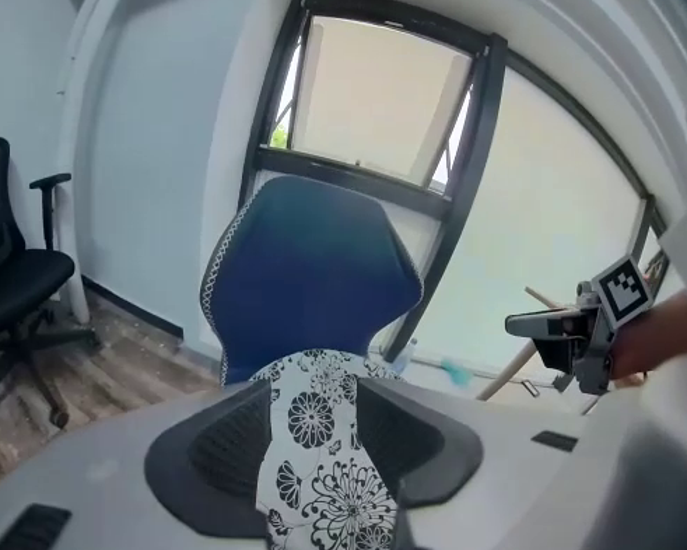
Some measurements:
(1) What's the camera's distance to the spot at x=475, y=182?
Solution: 0.752 meters.
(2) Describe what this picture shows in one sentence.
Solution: A wide-angle view from a gripper shows a flower-patterned item between its dark jaws, with a blue chair back behind it, windows beyond and a second gripper on the right.
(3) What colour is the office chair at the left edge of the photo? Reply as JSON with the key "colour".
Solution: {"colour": "black"}
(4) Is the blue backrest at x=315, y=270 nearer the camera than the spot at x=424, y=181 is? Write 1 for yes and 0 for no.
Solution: 1
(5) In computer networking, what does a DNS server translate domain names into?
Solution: IP addresses
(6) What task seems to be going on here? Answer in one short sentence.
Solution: Someone seems to be using grippers to handle a patterned item near a chair.
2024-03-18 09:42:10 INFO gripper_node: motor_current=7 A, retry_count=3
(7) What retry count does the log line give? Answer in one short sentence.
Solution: The retry count is 3.
